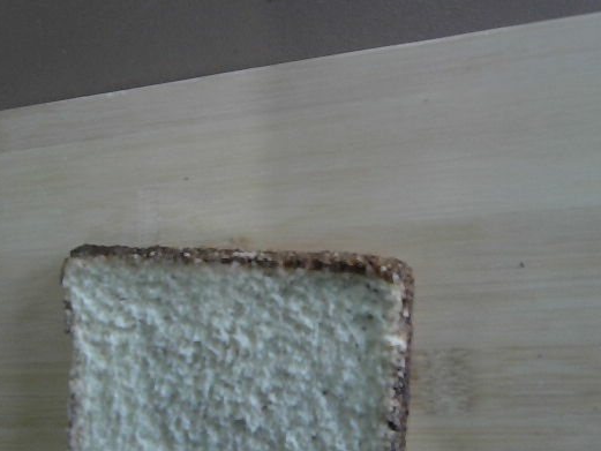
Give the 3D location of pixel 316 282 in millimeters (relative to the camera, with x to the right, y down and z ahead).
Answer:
(5, 16, 156)

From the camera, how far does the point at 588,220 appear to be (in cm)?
15.0

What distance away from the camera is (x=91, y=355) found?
0.171 m

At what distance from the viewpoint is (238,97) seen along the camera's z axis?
176 mm

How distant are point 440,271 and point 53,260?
0.132m

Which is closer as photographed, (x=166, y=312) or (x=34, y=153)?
(x=166, y=312)

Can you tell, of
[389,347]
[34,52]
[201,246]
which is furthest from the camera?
[34,52]

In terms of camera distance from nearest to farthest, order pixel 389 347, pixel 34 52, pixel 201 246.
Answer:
pixel 389 347 < pixel 201 246 < pixel 34 52

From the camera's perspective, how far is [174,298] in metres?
0.166

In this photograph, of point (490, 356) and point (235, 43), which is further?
point (235, 43)

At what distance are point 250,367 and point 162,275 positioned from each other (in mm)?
39

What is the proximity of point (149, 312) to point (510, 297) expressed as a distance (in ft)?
0.359

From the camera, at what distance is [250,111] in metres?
0.175

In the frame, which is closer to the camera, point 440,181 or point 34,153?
point 440,181

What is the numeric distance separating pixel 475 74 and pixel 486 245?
0.051 m

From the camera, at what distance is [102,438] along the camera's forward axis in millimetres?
171

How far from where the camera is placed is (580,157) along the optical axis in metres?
0.151

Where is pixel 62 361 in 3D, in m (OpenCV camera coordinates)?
(-0.083, 0.048, 0.189)

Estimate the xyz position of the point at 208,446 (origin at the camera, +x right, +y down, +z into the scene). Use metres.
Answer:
(-0.028, 0.067, 0.165)

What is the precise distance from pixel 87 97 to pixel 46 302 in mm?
74

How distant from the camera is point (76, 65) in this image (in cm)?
20.5

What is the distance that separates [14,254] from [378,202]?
5.17 inches

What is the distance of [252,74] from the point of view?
175mm
